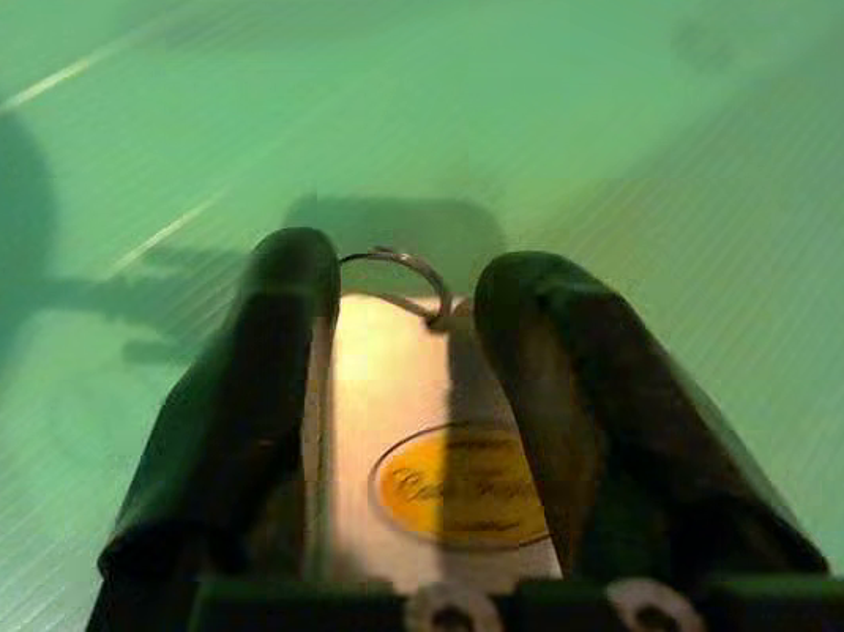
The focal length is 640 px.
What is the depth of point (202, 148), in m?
0.148
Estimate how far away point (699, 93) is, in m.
0.173
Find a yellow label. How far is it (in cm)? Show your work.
Location: (456, 486)
Endpoints: (460, 426), (460, 547)
Size in pixels = 547 - 426 = 121 px
True size ~ 1.9 cm
Distance from the camera = focal length * true size / size in pixels = 640 * 1.9 / 121 = 10.0 cm
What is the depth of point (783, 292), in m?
0.147
